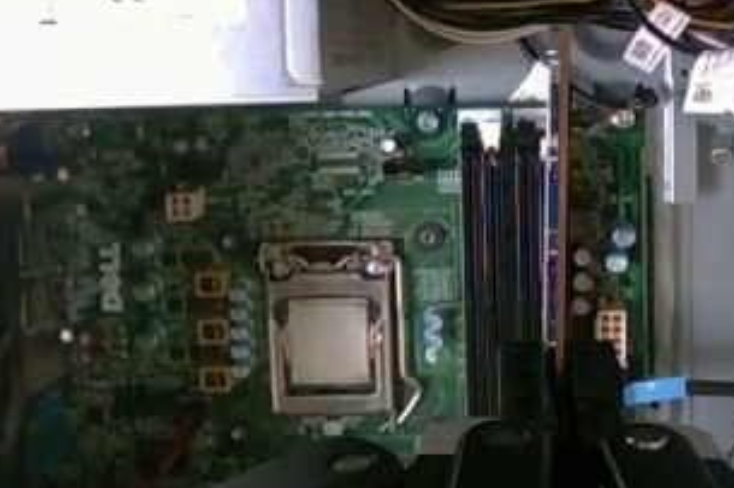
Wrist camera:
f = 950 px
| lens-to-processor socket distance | 14.0 inches |
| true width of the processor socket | 2.0 inches |
